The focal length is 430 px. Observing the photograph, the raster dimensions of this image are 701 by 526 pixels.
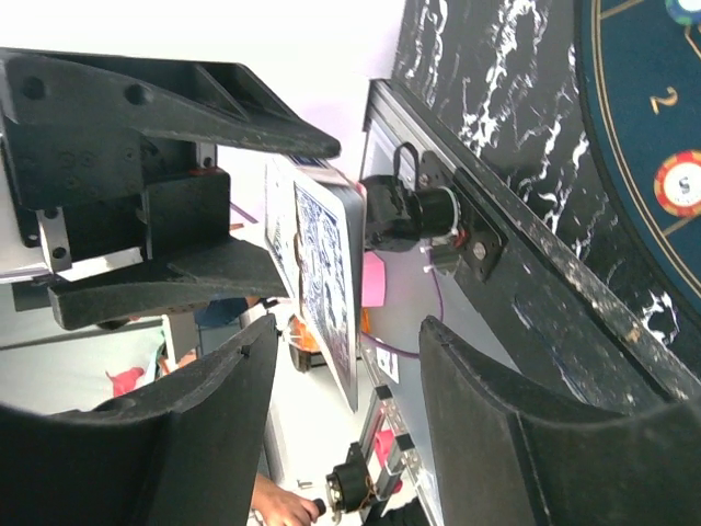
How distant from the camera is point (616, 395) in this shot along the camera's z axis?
363mm

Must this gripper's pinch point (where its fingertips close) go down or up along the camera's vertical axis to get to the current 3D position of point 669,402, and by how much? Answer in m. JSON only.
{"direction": "down", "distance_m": 0.083}

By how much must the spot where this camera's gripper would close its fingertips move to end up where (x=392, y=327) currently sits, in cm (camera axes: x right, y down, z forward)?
(8.0, 9.3, 66.4)

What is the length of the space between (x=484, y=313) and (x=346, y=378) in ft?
1.387

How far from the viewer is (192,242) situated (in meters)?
0.231

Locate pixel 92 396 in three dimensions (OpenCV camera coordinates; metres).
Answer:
(-1.610, 0.801, 2.647)

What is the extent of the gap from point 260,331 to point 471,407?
0.213 feet

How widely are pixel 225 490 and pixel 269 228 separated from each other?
153 mm

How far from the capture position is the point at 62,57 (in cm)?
16.1

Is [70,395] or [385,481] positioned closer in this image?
[385,481]

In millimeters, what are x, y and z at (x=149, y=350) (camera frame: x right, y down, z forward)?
(-1335, 547, 2829)

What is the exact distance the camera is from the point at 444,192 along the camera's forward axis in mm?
530

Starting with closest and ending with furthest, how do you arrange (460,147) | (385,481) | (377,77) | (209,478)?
1. (209,478)
2. (460,147)
3. (377,77)
4. (385,481)

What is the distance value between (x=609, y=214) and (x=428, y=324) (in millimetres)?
282

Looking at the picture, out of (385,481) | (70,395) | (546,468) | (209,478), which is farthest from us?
(70,395)

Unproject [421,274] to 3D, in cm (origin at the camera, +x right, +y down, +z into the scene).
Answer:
(10.9, 1.1, 66.9)

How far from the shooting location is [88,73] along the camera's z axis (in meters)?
0.155

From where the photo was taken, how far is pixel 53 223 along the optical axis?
18.6 centimetres

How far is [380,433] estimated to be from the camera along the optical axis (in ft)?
3.084

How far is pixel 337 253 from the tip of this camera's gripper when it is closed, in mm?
34

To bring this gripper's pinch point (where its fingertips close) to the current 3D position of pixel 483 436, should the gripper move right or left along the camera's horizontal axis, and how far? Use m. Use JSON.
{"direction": "right", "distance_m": 0.025}

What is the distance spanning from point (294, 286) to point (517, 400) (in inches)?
4.91

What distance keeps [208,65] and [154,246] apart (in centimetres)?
9.2

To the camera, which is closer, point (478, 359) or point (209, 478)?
point (209, 478)

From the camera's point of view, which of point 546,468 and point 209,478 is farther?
point 209,478

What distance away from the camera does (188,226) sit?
226mm

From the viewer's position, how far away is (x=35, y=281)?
732 mm
